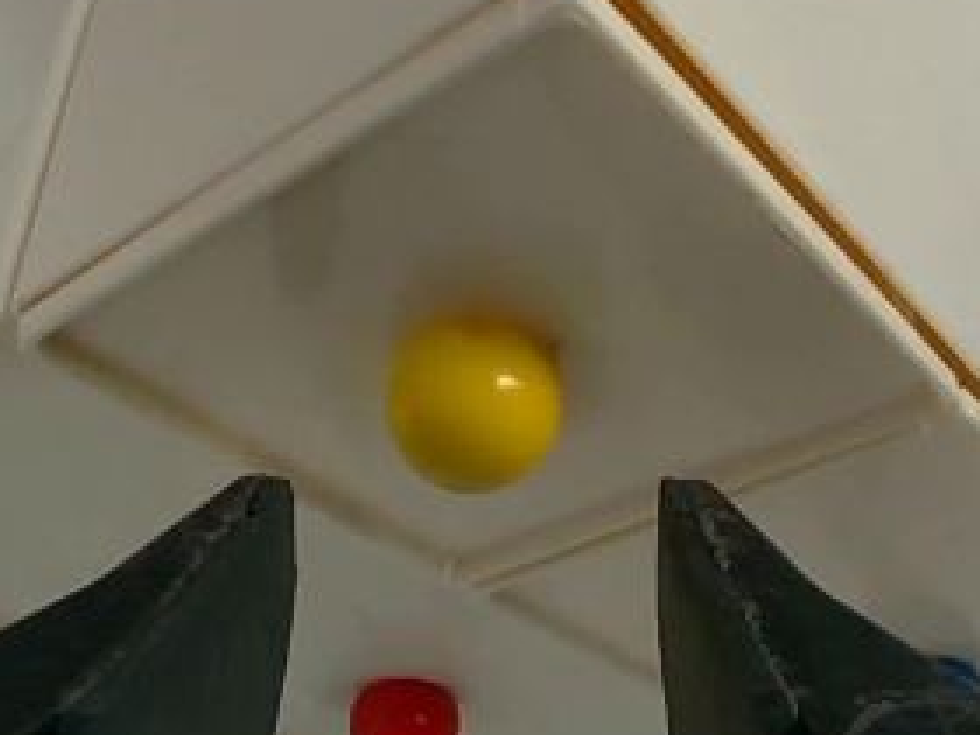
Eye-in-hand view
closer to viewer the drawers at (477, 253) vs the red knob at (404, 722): the drawers
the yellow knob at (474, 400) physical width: 20 millimeters
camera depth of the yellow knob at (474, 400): 146 millimeters
